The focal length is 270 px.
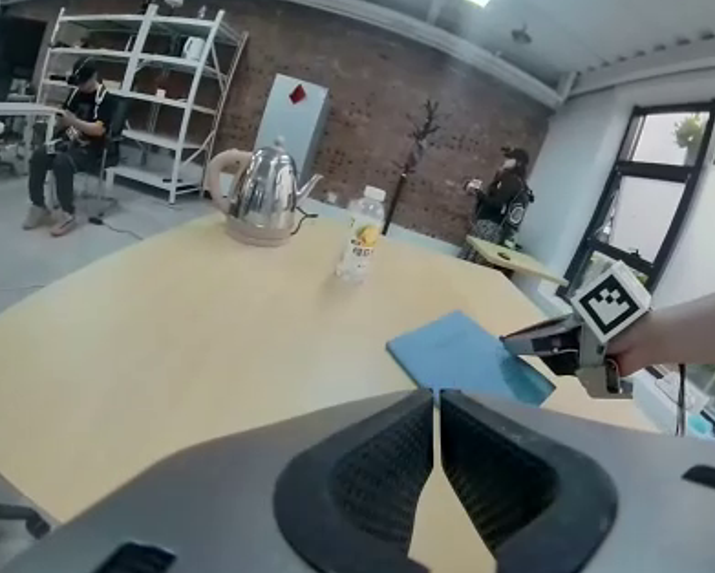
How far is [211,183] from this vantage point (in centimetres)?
58.6

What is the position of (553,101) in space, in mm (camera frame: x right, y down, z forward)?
(2209, -2204, 2283)

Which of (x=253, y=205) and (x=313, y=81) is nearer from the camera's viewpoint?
(x=253, y=205)

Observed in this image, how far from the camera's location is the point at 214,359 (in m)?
0.31

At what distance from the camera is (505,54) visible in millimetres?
2265

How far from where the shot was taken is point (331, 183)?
316.6 centimetres

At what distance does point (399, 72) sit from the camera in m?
2.56

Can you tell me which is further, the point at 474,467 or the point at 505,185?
the point at 505,185

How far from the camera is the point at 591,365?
9.59 inches

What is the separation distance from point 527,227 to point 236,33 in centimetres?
408.7

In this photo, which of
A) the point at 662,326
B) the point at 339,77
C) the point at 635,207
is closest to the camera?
the point at 662,326

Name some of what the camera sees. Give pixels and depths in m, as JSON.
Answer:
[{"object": "blue notebook", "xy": [450, 348], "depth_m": 0.391}]

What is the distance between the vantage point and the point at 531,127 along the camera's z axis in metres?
2.64

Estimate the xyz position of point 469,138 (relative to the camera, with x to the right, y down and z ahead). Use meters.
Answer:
(1.262, -1.771, 2.801)

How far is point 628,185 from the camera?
168.8cm

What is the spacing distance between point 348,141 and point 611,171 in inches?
112.96

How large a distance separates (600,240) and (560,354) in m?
2.73

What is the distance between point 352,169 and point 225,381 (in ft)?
10.32
